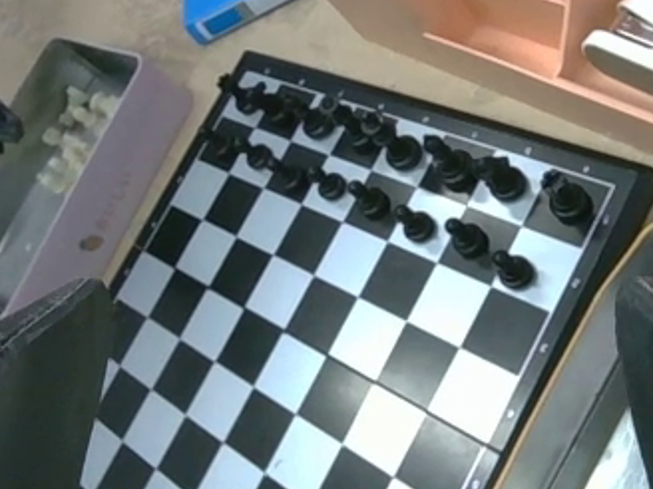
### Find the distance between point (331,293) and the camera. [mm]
~442 mm

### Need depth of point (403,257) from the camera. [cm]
~42.6 cm

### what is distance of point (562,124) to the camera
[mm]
~422 mm

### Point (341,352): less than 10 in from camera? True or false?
false

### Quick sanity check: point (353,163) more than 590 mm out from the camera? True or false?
false

